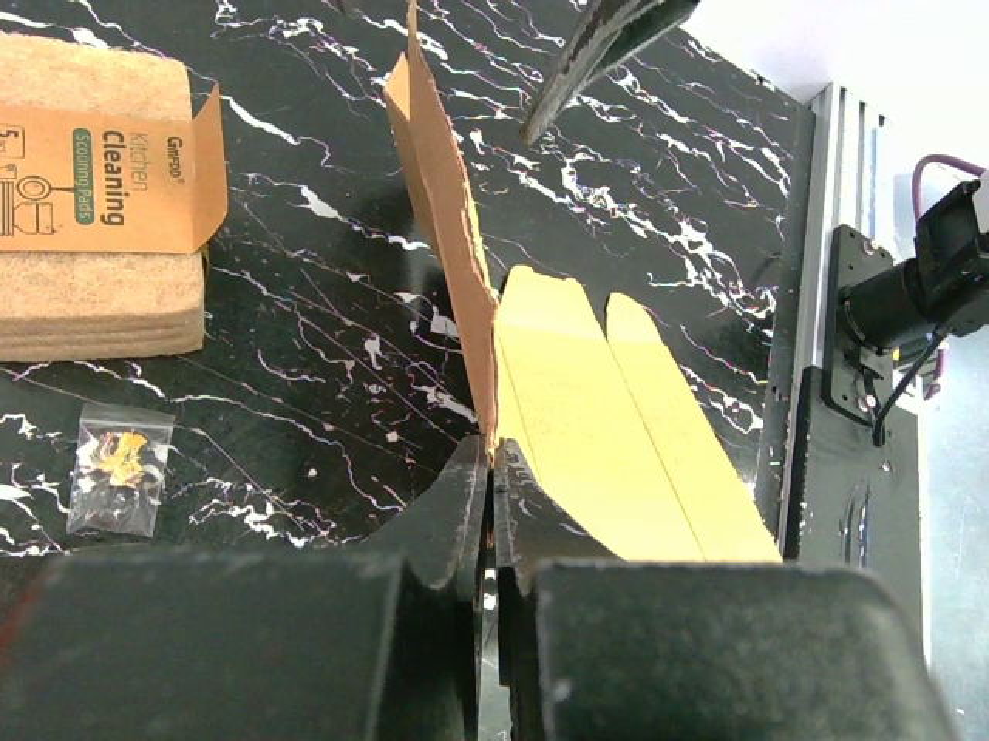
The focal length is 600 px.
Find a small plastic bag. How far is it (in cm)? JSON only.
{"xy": [121, 454], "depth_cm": 28.6}
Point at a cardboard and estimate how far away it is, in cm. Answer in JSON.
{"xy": [90, 181], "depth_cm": 28.0}
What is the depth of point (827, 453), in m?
0.47
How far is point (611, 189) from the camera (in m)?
0.48
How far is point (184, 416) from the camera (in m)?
0.31
